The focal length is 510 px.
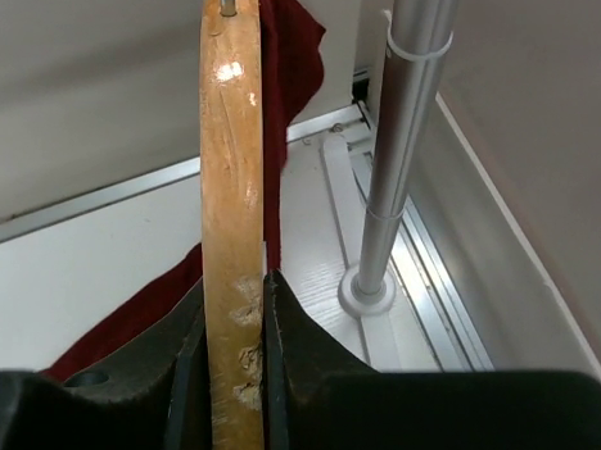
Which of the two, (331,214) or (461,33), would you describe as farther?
(331,214)

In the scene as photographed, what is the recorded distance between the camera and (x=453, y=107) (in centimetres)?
45.0

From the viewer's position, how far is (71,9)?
0.394m

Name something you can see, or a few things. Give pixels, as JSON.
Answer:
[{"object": "hanger", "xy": [231, 158]}, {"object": "t-shirt", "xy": [293, 42]}]

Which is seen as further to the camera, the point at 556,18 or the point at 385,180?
the point at 556,18

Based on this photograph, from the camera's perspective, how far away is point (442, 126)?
0.474m

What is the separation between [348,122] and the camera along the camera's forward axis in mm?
636

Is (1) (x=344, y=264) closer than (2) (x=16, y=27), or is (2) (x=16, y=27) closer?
(2) (x=16, y=27)

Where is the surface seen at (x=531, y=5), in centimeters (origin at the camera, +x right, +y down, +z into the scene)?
(13.9, -13.3, 31.3)

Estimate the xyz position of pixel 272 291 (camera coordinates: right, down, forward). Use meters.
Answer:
(-0.007, 0.016, 0.121)

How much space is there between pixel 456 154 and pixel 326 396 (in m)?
0.462

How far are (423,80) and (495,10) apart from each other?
0.221 metres

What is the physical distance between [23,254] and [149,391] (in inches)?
23.40

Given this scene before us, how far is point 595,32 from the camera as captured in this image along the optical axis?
27.4 centimetres

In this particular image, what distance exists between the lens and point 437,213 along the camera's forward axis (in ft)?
1.837

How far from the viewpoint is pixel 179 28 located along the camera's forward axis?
452 mm

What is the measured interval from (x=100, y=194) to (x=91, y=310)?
14.6cm

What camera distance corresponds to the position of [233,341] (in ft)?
0.341
